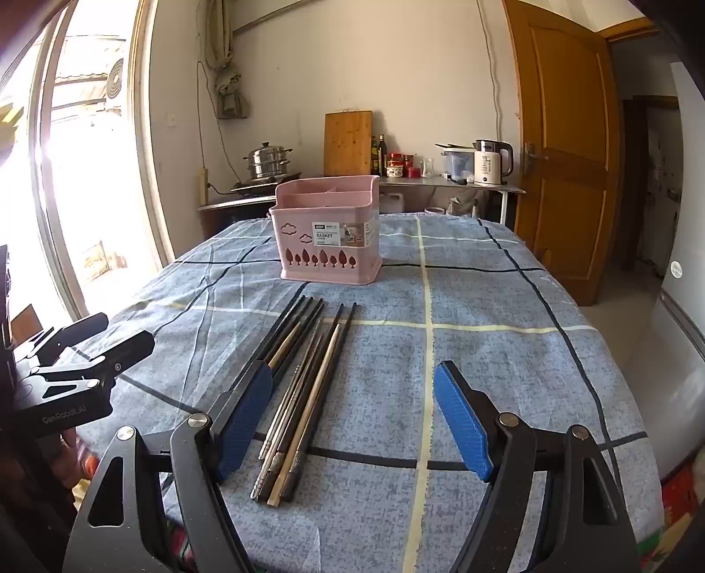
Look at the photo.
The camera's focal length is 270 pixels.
Question: How far is the chopsticks near x=300, y=375 from me, looking through this camera?
Answer: ~23.2 centimeters

Question: So how far away from us is the pink basket near x=328, y=238 in this picture?
Answer: ~35.8 centimeters

Question: Is the point at x=298, y=470 in front of the point at x=188, y=269, as seen from the camera?
Answer: Yes

Question: Say which is more distant from the camera: the point at x=310, y=113 or the point at x=337, y=187.
Answer: The point at x=310, y=113

Question: Depth reading at the point at x=461, y=271?
Answer: ~38.6 centimeters

Question: Estimate how far the pink basket near x=328, y=238 lies from the point at x=310, y=113 in the physical scene.
Answer: ~160.8 centimeters

Question: Is the point at x=426, y=249 in excess of 100 centimeters from the lens?
Answer: No

